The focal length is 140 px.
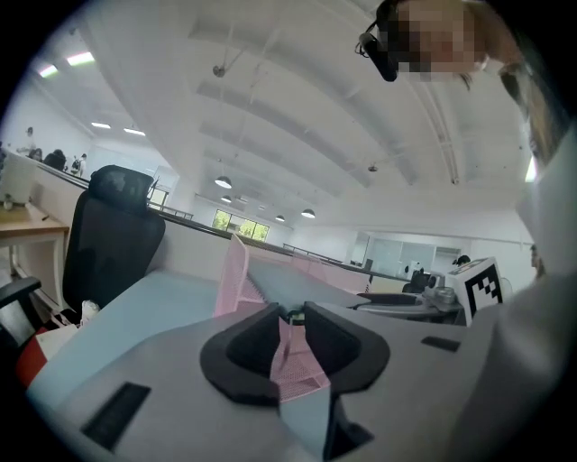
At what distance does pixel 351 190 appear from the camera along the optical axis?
4.49 m

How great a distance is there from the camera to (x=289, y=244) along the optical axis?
19.146ft

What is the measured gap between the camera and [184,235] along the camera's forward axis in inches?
21.98

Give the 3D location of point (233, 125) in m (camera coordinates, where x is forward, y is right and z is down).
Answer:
(2.798, -1.471, -2.735)

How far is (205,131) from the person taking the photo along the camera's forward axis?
9.577 feet

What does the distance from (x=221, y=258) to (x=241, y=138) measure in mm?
3878

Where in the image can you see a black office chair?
(113, 235)

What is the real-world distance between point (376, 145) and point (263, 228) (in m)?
5.05

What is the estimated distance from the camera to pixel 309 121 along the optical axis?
2422 millimetres

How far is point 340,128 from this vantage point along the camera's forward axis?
2369mm

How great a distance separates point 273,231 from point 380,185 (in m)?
4.55

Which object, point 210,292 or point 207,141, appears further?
point 207,141

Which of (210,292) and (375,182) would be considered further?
(375,182)

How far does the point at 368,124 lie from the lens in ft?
6.45

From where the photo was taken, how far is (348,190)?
453.8cm

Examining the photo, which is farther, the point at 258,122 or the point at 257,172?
the point at 257,172

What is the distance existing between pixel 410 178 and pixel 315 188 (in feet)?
9.75

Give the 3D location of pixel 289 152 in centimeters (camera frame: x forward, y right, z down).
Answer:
(345.4, -2.9, -224.6)
